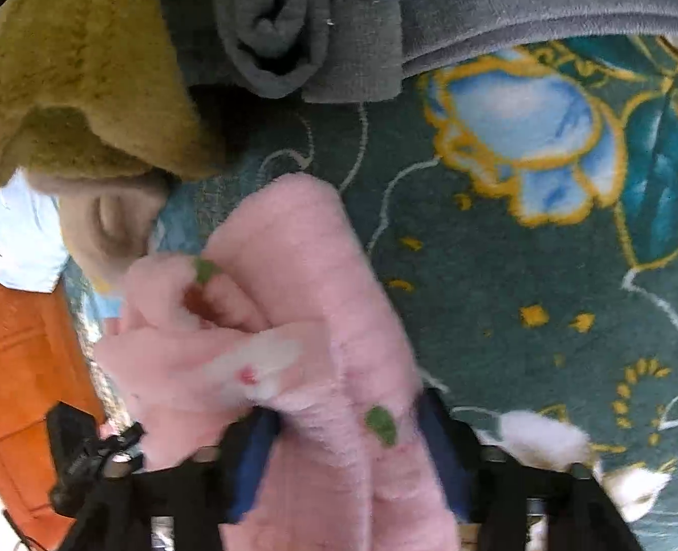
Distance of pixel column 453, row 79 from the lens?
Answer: 102 mm, roughly.
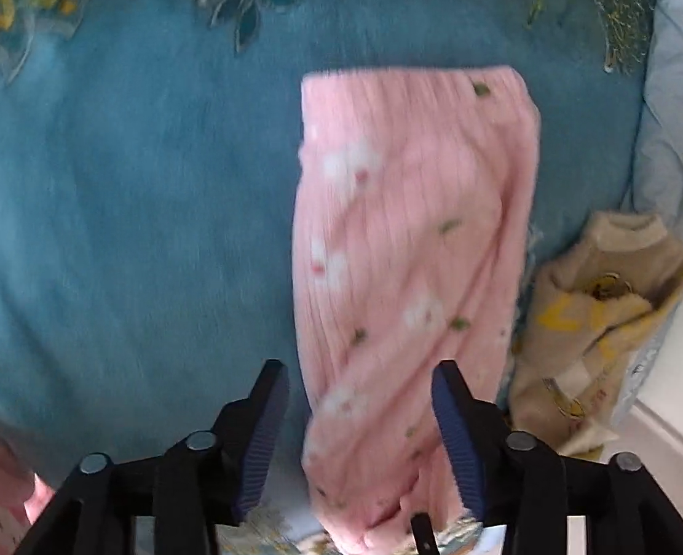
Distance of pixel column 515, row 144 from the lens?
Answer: 220 mm, roughly.
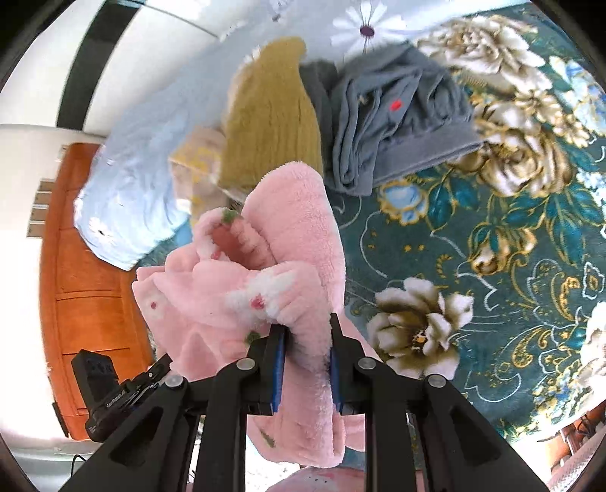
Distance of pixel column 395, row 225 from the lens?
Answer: 291 mm, roughly.
